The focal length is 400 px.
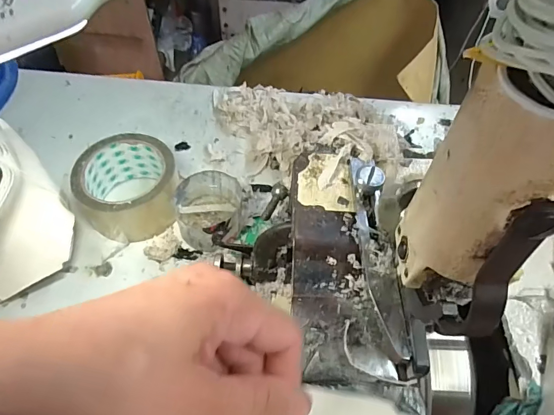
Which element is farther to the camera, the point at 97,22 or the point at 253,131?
the point at 97,22

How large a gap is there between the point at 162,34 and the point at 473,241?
1.687m

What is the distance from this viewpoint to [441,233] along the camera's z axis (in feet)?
0.533

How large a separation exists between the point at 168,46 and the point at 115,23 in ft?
0.704

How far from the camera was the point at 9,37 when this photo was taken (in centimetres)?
14.5

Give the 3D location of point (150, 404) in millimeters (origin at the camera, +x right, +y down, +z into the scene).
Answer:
(-44, 68, 139)

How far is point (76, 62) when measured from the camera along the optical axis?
149.0cm

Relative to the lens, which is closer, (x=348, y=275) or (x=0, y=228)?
(x=348, y=275)

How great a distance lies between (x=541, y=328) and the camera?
0.240 m

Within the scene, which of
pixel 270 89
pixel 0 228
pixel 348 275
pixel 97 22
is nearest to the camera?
pixel 348 275

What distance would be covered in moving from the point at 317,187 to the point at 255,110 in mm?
273

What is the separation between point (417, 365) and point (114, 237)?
314mm

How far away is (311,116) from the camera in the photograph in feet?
1.650

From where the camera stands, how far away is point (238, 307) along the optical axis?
0.538 ft

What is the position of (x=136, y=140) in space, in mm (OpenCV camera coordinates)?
(-149, -72, 423)

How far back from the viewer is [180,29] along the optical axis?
1623mm

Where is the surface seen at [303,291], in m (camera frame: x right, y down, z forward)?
(0.017, 0.054, 0.254)

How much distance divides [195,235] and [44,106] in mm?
308

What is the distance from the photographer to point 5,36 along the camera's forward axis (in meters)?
0.145

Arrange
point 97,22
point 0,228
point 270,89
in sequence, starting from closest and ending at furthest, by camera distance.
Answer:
point 0,228, point 270,89, point 97,22

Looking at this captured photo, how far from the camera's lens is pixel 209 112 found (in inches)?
21.14

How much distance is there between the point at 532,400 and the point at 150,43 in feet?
5.282

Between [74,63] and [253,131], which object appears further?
[74,63]
